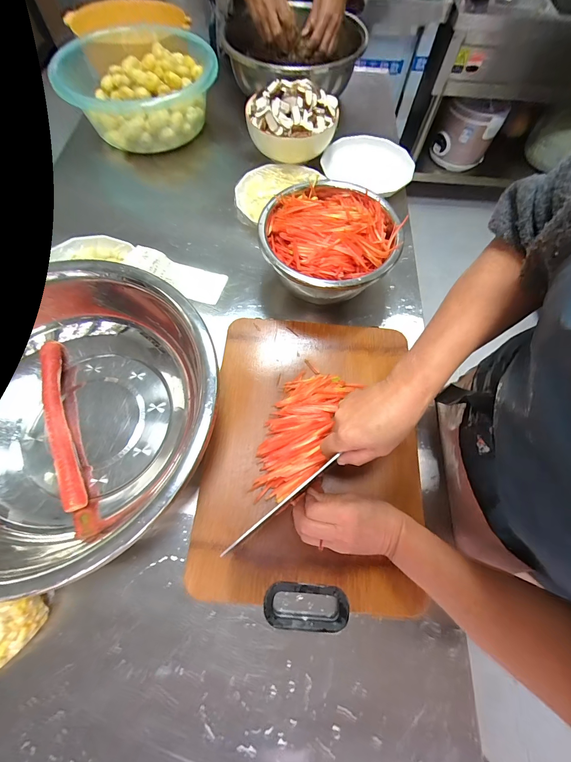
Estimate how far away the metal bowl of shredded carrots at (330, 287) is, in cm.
52.4
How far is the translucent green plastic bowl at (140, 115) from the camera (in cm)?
71.6
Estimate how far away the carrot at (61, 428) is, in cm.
44.3
